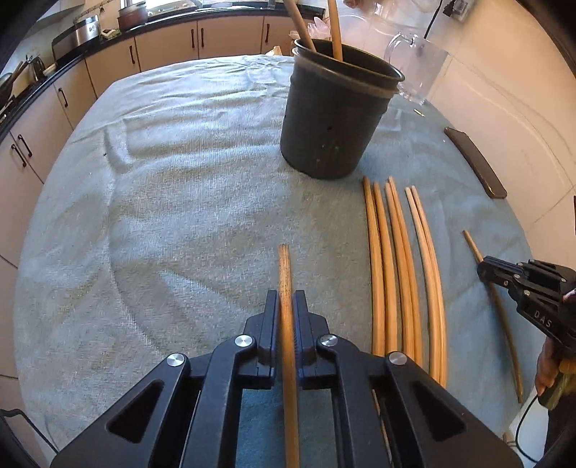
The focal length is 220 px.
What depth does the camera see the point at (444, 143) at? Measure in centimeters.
27.5 cm
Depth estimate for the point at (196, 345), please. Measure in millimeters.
109 mm
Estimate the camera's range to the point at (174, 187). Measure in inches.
6.2 in
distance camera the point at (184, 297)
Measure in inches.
4.8 in
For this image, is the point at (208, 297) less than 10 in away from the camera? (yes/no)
yes
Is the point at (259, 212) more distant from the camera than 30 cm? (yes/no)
no
